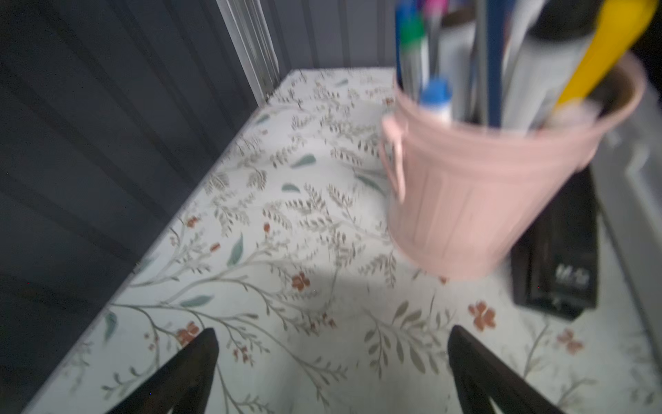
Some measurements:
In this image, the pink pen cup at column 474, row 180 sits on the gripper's right.
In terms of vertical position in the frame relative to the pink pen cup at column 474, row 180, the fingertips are further down.
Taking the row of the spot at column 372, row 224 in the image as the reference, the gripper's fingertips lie below it.
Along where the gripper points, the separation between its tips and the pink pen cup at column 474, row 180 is 3 cm.
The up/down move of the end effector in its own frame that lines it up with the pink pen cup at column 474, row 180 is 5 cm up.
